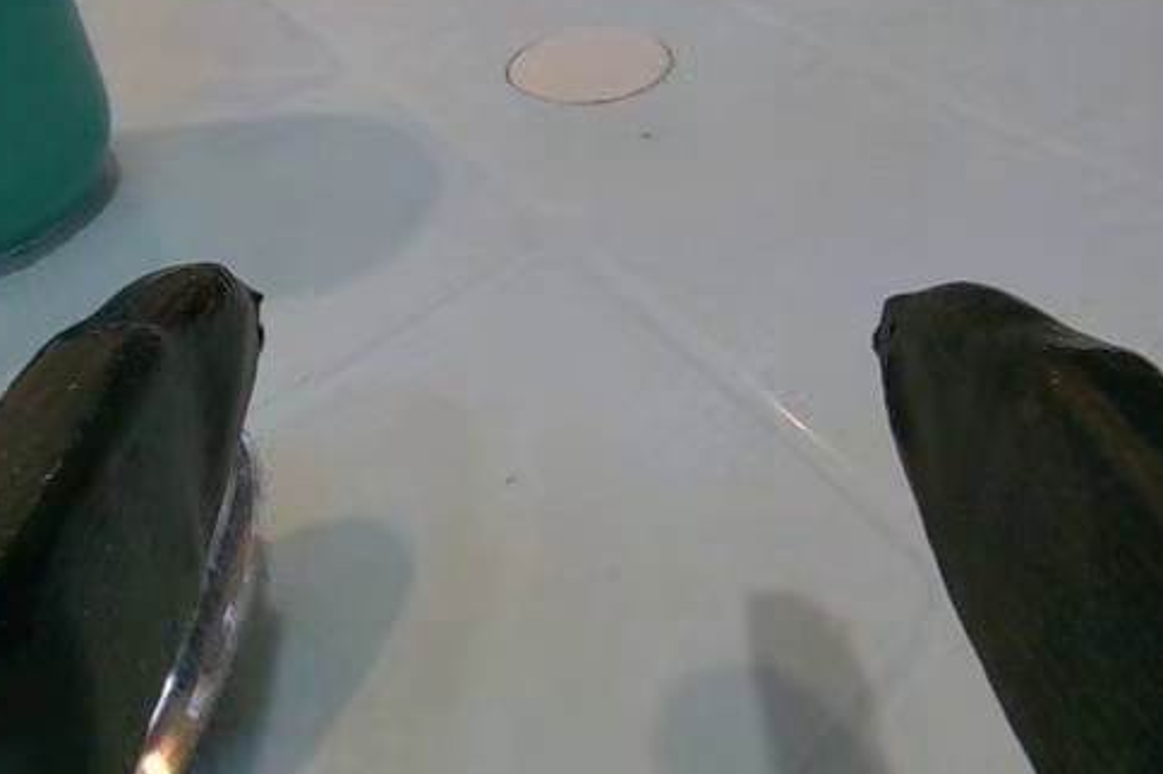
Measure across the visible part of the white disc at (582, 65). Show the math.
Real size ≈ 4.8 cm
Edges: (506, 71), (669, 59)
Size in the image = √((669 - 506)² + (71 - 59)²) = 163 px
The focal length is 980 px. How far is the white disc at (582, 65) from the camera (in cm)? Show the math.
Depth = focal length × real size / size in the image = 980 × 4.8 / 163 = 28.9 cm
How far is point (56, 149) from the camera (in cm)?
23.3
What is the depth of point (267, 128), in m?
0.28
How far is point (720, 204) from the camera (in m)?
0.23
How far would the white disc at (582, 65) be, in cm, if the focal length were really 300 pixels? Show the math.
Depth = focal length × real size / size in the image = 300 × 4.8 / 163 = 8.8 cm
